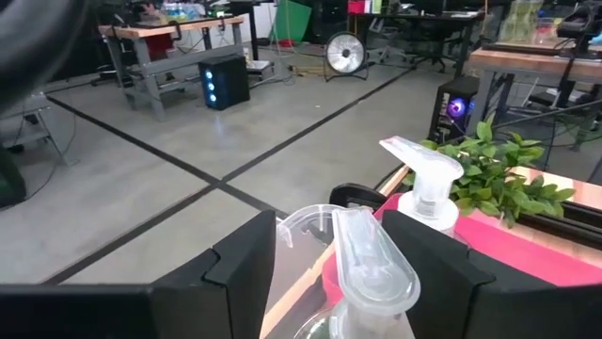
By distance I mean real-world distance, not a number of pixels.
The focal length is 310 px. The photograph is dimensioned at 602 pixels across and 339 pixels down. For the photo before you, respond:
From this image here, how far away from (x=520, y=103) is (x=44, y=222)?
360.4cm

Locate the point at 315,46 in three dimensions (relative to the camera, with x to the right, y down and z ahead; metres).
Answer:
(0.213, -2.129, 5.152)

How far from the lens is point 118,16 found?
2.85 metres

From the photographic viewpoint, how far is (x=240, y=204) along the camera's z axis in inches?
73.84

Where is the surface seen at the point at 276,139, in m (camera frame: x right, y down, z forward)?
(-0.230, -0.276, 2.606)

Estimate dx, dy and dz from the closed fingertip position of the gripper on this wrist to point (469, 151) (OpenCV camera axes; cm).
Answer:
(18.8, -4.4, 25.0)

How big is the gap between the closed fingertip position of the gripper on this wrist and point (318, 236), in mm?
149

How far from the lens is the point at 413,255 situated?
8.2cm

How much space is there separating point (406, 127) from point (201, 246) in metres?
1.99

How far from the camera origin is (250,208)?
183.4 cm

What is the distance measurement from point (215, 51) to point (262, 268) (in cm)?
356.4

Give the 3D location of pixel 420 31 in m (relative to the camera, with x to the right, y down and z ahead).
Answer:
(1.464, -1.745, 3.753)

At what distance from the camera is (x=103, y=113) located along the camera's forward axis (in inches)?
129.78

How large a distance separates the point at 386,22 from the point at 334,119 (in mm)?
1798

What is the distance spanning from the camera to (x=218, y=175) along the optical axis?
2.16 meters

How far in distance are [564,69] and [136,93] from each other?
3430mm

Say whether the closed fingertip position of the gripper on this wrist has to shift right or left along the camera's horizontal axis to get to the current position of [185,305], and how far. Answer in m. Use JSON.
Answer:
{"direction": "left", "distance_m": 0.027}

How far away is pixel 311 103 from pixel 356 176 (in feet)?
4.84

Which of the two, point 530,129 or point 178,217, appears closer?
point 178,217

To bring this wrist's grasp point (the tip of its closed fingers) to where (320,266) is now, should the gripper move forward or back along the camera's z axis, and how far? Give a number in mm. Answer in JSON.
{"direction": "forward", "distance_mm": 155}

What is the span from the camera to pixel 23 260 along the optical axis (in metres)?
1.54

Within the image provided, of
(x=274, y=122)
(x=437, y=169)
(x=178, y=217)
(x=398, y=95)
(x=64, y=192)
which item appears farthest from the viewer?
(x=398, y=95)

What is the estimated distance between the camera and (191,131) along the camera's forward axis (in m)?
2.82

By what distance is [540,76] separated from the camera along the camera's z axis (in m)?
1.30

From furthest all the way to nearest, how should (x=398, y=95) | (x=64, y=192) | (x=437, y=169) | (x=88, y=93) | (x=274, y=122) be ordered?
(x=88, y=93) → (x=398, y=95) → (x=274, y=122) → (x=64, y=192) → (x=437, y=169)

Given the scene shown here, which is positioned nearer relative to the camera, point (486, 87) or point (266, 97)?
point (486, 87)

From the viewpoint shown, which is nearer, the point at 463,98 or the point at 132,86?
the point at 463,98
